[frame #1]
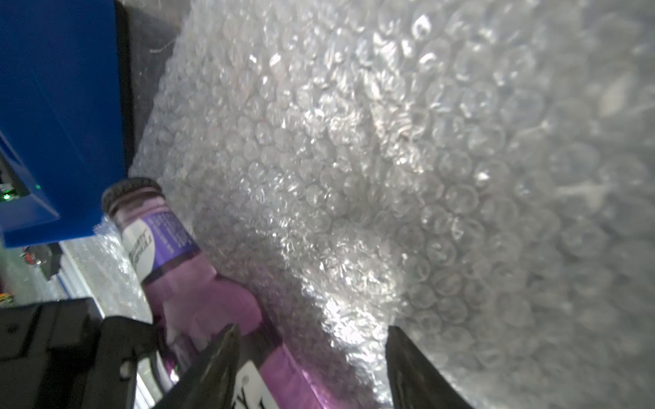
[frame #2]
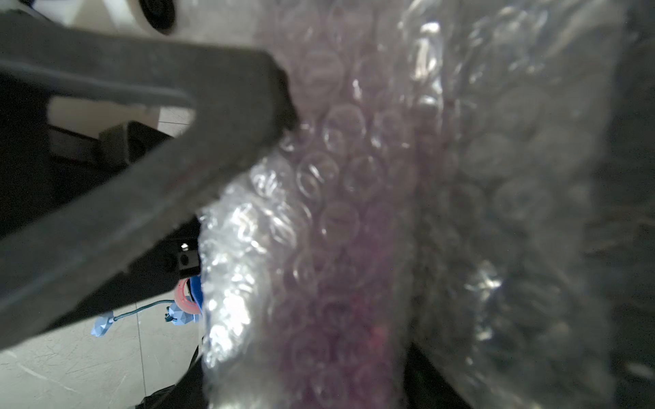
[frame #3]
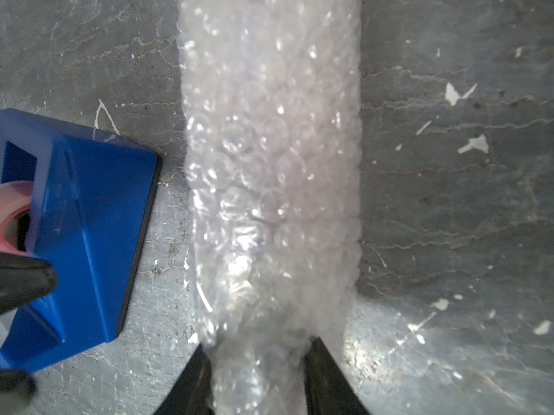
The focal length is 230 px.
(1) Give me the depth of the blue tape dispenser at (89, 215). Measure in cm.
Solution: 13.0 centimetres
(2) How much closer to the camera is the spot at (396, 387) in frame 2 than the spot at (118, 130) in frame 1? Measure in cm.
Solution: 8.5 centimetres
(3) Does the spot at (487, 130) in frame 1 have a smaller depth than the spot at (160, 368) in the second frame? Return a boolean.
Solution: true
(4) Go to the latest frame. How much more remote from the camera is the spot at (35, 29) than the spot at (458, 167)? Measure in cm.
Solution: 9.2 centimetres
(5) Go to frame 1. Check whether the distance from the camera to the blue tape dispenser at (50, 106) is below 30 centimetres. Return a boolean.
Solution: true
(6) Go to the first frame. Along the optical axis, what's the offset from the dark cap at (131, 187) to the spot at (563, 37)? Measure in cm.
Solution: -4.7 centimetres
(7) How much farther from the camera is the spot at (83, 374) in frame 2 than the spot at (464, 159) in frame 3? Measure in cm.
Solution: 43.5 centimetres
